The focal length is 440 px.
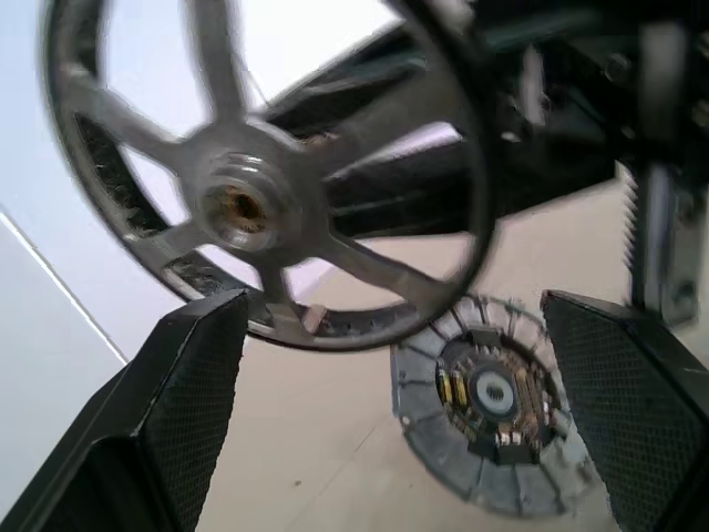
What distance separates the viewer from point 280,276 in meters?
0.084

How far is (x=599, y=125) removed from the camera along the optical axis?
8.1 cm

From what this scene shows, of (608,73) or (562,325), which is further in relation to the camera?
(562,325)

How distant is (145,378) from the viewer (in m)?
0.063

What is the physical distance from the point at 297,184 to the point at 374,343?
0.124 feet

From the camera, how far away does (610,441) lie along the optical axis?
2.90 inches

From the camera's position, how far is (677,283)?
0.087m

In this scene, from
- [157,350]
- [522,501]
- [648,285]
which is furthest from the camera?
[522,501]

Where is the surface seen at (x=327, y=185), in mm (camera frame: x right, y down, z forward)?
(-5, -14, 74)

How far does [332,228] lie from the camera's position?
7.7 centimetres

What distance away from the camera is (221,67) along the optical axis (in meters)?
0.069

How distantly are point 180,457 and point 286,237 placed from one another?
3.9cm

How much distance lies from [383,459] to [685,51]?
252 millimetres

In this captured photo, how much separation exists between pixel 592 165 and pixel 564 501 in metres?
0.120

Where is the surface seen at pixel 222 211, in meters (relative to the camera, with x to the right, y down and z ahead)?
(-0.024, -0.010, 0.077)

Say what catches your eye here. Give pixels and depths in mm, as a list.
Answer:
- lid (487, 392): 170 mm

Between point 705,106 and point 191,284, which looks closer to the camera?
point 705,106

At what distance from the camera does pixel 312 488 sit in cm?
27.7
